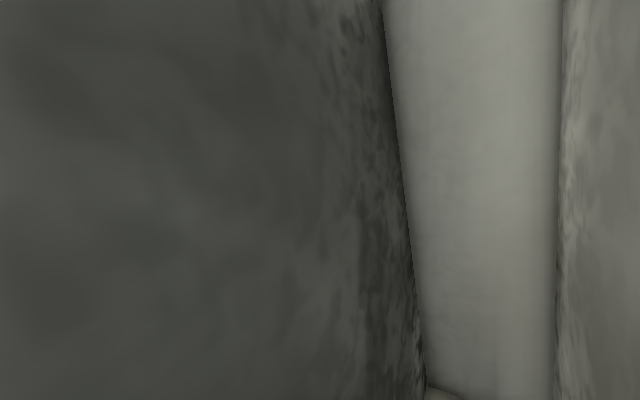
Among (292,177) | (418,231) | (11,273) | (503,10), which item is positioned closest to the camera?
(11,273)

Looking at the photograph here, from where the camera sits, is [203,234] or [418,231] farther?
[418,231]

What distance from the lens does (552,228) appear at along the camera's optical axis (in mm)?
284

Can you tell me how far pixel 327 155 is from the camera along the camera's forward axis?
0.19 m

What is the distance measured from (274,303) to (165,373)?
57 mm

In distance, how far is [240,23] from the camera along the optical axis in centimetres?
12.8

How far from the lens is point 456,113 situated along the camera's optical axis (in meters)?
0.30

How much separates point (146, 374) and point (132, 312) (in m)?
0.02

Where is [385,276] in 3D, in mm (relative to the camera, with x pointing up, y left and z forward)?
(-85, -73, 287)

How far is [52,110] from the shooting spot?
7.2cm

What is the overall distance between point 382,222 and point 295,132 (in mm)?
164

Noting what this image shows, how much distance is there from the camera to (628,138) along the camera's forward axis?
0.13m

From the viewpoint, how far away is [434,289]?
1.246ft

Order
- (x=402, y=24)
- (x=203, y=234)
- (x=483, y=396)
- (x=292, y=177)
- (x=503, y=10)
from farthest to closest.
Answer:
(x=483, y=396) > (x=402, y=24) > (x=503, y=10) > (x=292, y=177) > (x=203, y=234)

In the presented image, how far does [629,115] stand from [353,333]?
0.722 ft

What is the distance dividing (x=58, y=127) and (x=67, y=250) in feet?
0.12

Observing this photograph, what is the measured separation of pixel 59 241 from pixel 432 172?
34.2 centimetres

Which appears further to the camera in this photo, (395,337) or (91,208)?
(395,337)

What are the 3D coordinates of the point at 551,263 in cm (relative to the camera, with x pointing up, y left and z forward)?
(-7.3, -26.5, 29.4)

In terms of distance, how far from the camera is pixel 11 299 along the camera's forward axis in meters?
0.07

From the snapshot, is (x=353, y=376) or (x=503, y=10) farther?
(x=503, y=10)

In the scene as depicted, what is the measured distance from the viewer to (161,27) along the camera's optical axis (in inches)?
3.80

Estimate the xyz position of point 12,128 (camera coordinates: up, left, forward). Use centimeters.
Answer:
(1.8, 7.8, 6.6)
